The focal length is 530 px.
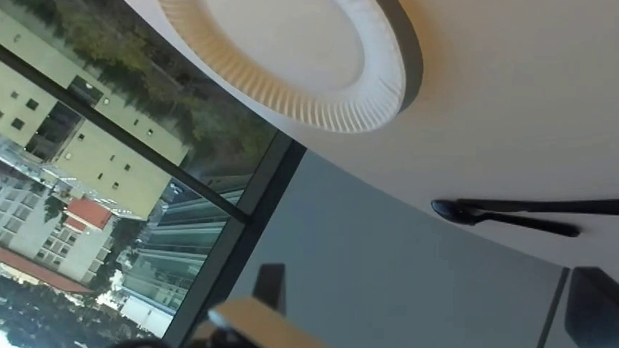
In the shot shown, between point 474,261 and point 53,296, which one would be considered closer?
point 474,261

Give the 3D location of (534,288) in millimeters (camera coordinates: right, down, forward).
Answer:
(390, 199, 892)

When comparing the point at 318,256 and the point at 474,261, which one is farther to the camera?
the point at 318,256

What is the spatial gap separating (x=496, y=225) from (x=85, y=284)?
69.87 inches

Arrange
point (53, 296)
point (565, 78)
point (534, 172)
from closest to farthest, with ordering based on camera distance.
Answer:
point (565, 78), point (534, 172), point (53, 296)

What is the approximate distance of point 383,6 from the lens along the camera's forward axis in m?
0.339

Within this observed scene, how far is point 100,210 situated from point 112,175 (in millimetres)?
141

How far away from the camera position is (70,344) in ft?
6.242

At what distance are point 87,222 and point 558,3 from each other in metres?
2.002

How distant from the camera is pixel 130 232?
205.1cm

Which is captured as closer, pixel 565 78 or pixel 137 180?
pixel 565 78

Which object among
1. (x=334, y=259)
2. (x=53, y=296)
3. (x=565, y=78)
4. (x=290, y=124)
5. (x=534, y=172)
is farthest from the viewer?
(x=53, y=296)

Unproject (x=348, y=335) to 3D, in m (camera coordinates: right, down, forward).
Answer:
(0.086, 0.356, 1.141)

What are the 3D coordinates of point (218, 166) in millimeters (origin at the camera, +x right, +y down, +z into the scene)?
(-355, -29, 2097)

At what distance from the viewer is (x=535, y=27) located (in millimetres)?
306

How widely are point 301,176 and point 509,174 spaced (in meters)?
1.161

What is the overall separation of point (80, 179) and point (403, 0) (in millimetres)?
1922

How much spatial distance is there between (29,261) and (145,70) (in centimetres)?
81.8

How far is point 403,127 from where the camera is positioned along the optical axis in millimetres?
490

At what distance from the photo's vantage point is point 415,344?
1.004m

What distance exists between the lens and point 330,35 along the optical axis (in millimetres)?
412

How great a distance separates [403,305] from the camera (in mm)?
1070

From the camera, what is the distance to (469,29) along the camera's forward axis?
335 mm
